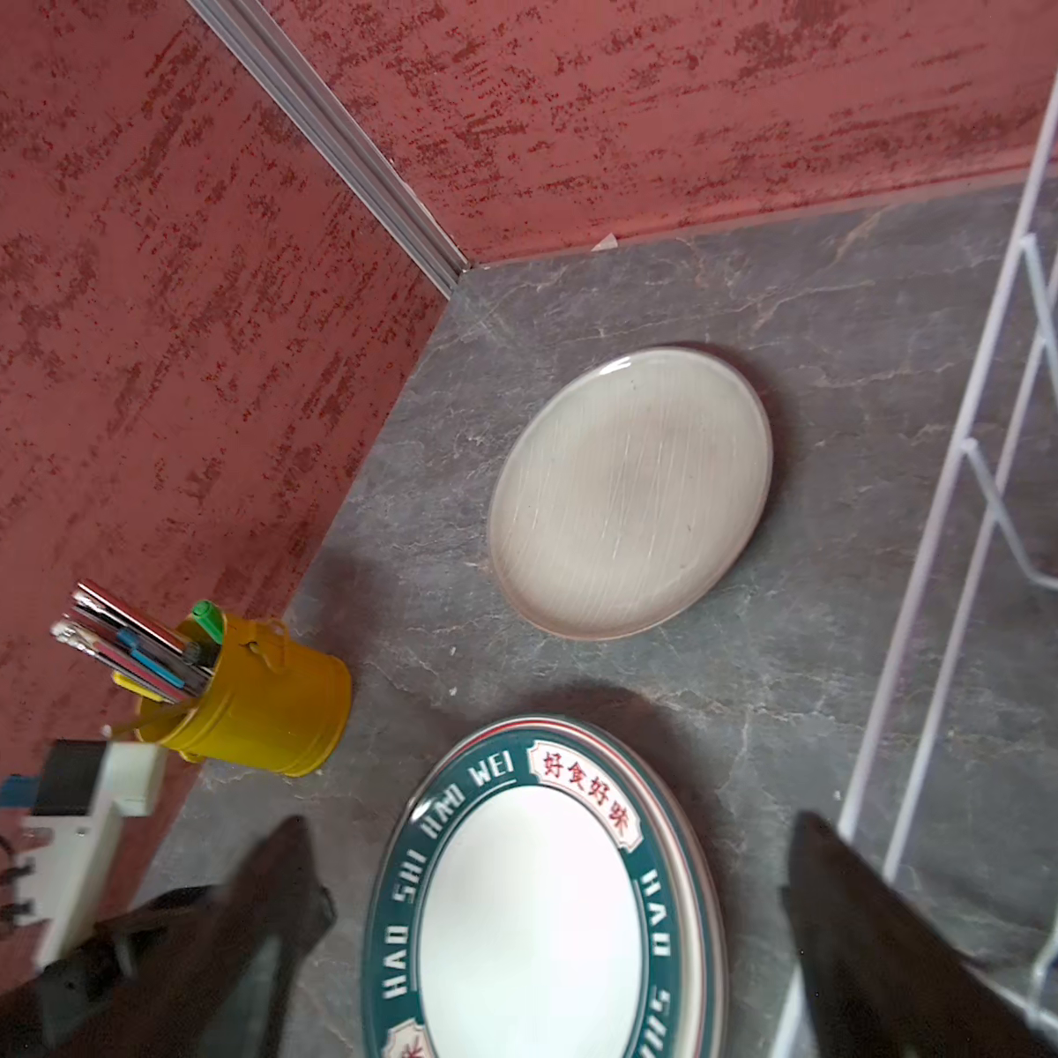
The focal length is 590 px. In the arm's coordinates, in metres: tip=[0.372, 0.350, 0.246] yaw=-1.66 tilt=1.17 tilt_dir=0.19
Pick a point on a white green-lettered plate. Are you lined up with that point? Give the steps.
White green-lettered plate: pixel (541, 942)
Going straight down, the gripper lands at: (843, 934)
Error right in the picture ≈ -0.147 m
Error up in the picture ≈ 0.000 m
Picture right, in the arm's axes = (cos(yaw), sin(yaw)) = (cos(-1.66), sin(-1.66)) = (-0.089, -0.996)
Picture up, in the arm's axes = (-sin(yaw), cos(yaw)) = (0.996, -0.089)
Move = error right × picture right + error up × picture up = -0.147 × (-0.089, -0.996) + 0.000 × (0.996, -0.089) = (0.013, 0.146) m
New position = tip + move = (0.372, 0.350) + (0.013, 0.146) = (0.385, 0.496) m
Length of the move = √(0.013² + 0.146²) = 0.147 m
Lined up (within 0.02 m)? 0.147 ≥ 0.02, so no
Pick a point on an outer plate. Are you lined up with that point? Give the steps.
Outer plate: pixel (629, 497)
Going straight down, the gripper lands at: (843, 934)
Error right in the picture ≈ -0.068 m
Error up in the picture ≈ 0.231 m
Picture right, in the arm's axes = (cos(yaw), sin(yaw)) = (cos(-1.66), sin(-1.66)) = (-0.089, -0.996)
Picture up, in the arm's axes = (-sin(yaw), cos(yaw)) = (0.996, -0.089)
Move = error right × picture right + error up × picture up = -0.068 × (-0.089, -0.996) + 0.231 × (0.996, -0.089) = (0.236, 0.047) m
New position = tip + move = (0.372, 0.350) + (0.236, 0.047) = (0.608, 0.397) m
Length of the move = √(0.236² + 0.047²) = 0.241 m
Lined up (within 0.02 m)? 0.241 ≥ 0.02, so no
